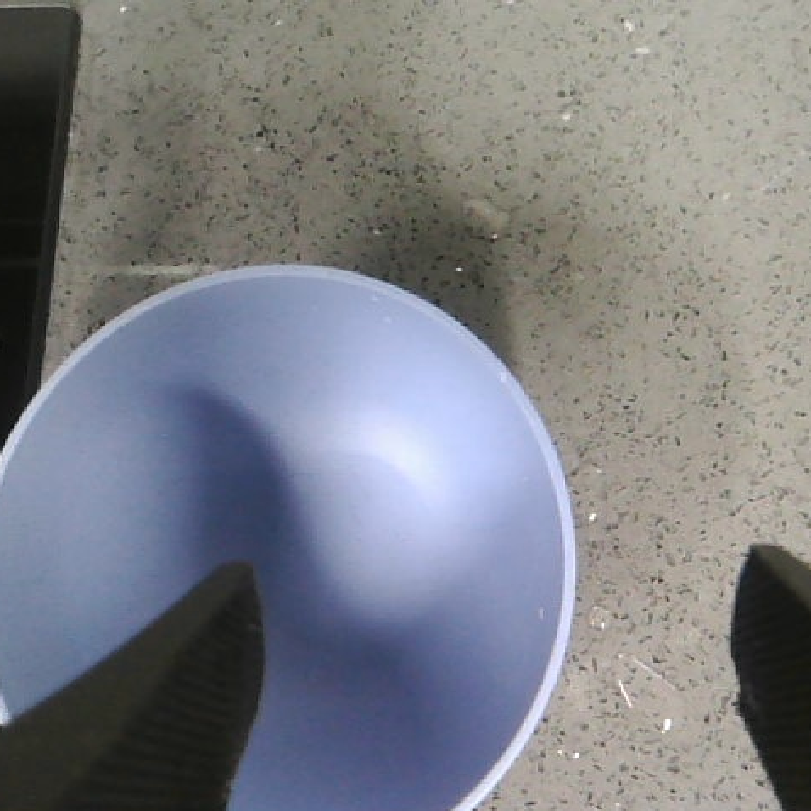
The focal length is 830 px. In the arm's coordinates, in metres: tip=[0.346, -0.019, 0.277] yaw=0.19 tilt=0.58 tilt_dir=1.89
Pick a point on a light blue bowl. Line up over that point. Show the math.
Light blue bowl: at (277, 545)
Going straight down, the gripper lands at: (538, 596)
Offset right in the picture ≈ -0.085 m
Offset up in the picture ≈ 0.017 m
Picture right, in the arm's axes = (cos(yaw), sin(yaw)) = (cos(0.19), sin(0.19)) = (0.982, 0.189)
Picture up, in the arm's axes = (-sin(yaw), cos(yaw)) = (-0.189, 0.982)
Move = offset right * picture right + offset up * picture up = -0.085 * (0.982, 0.189) + 0.017 * (-0.189, 0.982) = (-0.087, 0.001) m
Goal = tip + move = (0.346, -0.019) + (-0.087, 0.001) = (0.259, -0.018) m
Distance to move = sqrt((-0.087)^2 + 0.001^2) = 0.087 m
Already lined up (within 0.02 m)? 0.087 >= 0.02, so no
